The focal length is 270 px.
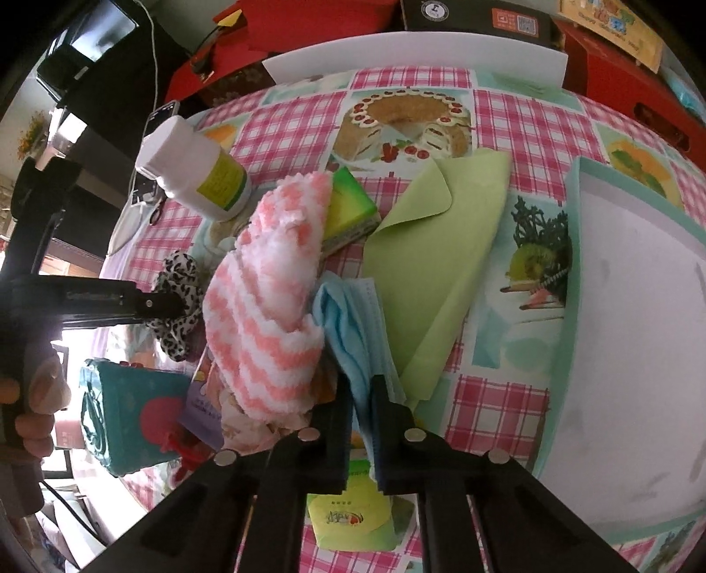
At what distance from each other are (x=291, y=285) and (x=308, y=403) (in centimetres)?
5.2

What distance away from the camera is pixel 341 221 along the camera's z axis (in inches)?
5.96

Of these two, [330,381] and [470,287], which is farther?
[470,287]

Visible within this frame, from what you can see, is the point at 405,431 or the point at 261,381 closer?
the point at 405,431

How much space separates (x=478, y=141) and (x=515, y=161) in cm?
3.2

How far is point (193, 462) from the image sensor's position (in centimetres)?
14.3

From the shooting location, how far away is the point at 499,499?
5.0cm

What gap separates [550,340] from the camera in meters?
0.123

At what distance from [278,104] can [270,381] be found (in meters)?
0.298

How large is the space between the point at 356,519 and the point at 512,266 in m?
0.165

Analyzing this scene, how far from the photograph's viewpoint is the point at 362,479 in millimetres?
114

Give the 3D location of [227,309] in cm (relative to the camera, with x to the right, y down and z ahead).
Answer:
(-7.1, -0.1, 13.5)

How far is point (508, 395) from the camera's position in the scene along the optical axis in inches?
4.90

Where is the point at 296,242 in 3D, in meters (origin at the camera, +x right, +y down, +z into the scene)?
(-0.030, -0.033, 0.125)

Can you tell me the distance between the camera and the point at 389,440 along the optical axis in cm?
7.7

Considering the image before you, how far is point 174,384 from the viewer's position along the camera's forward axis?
0.166 m

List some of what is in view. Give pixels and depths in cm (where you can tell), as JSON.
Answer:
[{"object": "green sponge", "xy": [353, 206], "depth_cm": 15.1}, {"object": "pink-and-white zigzag cloth", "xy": [264, 303], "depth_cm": 11.7}, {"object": "light blue face mask", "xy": [353, 326], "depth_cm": 11.1}, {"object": "light green cloth", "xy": [436, 260], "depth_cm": 15.1}, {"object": "mint-rimmed white tray", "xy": [636, 352]}, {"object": "green sachet", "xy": [353, 516], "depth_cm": 11.1}]

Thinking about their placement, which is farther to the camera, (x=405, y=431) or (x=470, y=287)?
(x=470, y=287)
